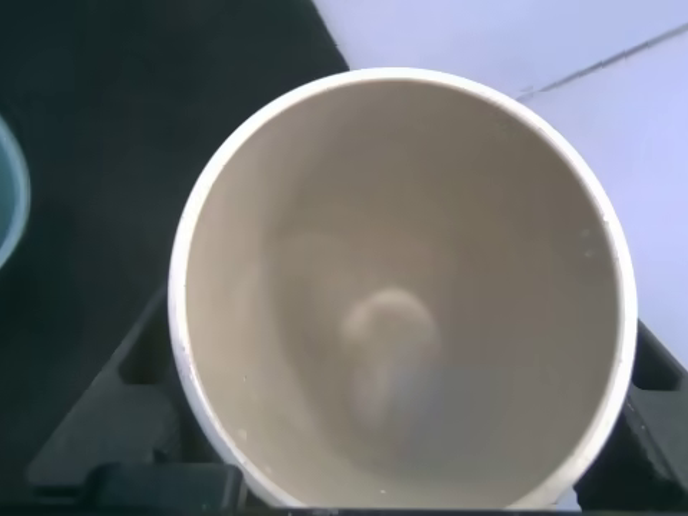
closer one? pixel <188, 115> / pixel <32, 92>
Pixel <32, 92>.
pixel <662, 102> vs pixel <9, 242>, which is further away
Pixel <662, 102>.
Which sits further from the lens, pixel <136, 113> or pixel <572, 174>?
Pixel <136, 113>.
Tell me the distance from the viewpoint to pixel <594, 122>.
0.359 metres.
